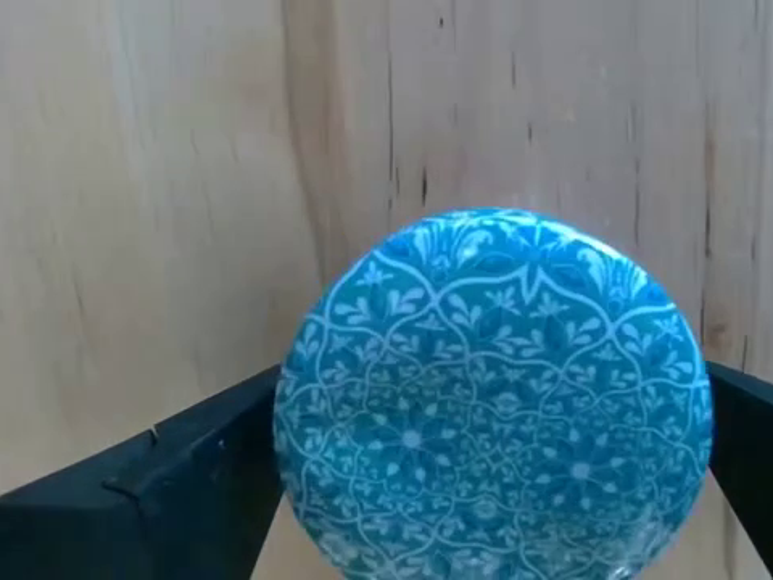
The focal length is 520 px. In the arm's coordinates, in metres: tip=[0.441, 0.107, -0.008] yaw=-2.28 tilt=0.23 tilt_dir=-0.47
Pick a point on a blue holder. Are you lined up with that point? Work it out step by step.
Blue holder: at (493, 395)
Going straight down, the gripper lands at: (507, 380)
Gap right in the picture ≈ -0.004 m
Gap up in the picture ≈ 0.009 m (measured in the arm's xy plane; from this camera angle, the point appears below the landing spot)
Picture right, in the arm's axes = (cos(yaw), sin(yaw)) = (cos(-2.28), sin(-2.28)) = (-0.651, -0.759)
Picture up, in the arm's axes = (-sin(yaw), cos(yaw)) = (0.759, -0.651)
Move = gap right · picture right + gap up · picture up = -0.004 · (-0.651, -0.759) + 0.009 · (0.759, -0.651) = (0.009, -0.003) m
New position = tip + move = (0.441, 0.107) + (0.009, -0.003) = (0.450, 0.104) m
Length of the move = √(0.009² + (-0.003)²) = 0.009 m
Lined up (within 0.02 m)? 0.009 < 0.02, so yes
